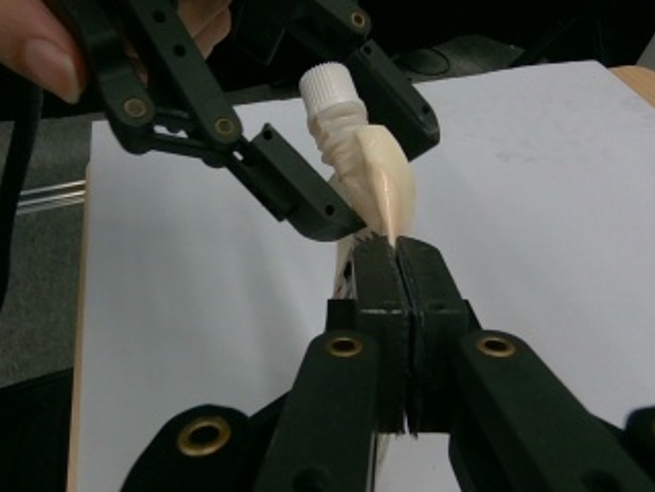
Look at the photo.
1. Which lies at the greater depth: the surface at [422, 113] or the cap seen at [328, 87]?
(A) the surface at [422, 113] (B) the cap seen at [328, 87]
(A) the surface at [422, 113]
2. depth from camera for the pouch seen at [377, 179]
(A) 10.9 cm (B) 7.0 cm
(A) 10.9 cm
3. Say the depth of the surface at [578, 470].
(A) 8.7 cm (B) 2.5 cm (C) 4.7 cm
(C) 4.7 cm
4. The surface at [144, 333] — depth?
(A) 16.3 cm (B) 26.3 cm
(B) 26.3 cm
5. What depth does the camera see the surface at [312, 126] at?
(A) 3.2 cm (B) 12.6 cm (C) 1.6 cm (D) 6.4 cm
(B) 12.6 cm
